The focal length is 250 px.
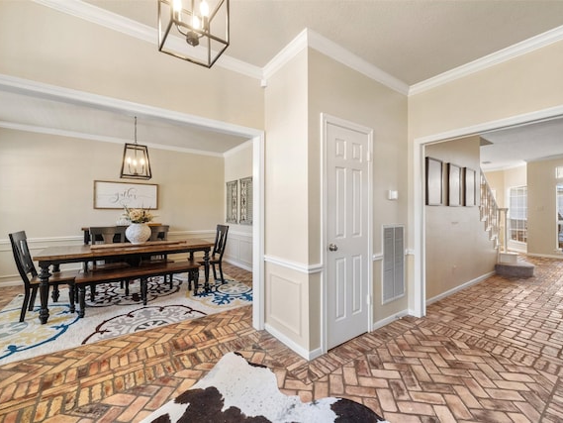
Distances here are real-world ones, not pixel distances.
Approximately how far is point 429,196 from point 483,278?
2.61 meters

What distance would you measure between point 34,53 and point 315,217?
2.50m

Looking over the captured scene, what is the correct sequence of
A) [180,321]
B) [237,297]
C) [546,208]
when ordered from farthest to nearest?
[546,208]
[237,297]
[180,321]

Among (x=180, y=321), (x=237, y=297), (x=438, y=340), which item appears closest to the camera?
(x=438, y=340)

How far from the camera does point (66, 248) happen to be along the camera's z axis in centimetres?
385

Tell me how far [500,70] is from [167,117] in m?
3.34

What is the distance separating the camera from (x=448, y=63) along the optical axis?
274cm

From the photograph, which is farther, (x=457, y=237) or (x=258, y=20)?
(x=457, y=237)

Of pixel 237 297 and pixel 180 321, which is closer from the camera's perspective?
pixel 180 321

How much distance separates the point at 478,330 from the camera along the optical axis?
9.35 feet

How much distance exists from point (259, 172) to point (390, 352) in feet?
7.39

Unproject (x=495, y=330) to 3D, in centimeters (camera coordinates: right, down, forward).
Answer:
(244, 135, 284)

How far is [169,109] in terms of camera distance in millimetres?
2377

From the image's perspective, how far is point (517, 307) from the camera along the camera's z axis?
11.4 ft

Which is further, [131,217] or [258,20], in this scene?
[131,217]

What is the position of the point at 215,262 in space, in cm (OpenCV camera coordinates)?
(-123, 94, 479)

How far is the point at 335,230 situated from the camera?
8.34 ft

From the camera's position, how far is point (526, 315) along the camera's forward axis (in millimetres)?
3211

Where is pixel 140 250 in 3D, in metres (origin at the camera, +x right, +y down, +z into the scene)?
(-2.06, 0.56, 3.76)

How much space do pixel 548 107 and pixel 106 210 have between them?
694 cm

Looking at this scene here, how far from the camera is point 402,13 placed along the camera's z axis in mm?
2066

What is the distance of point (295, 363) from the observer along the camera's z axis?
228 centimetres

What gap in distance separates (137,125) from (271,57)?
3237 mm
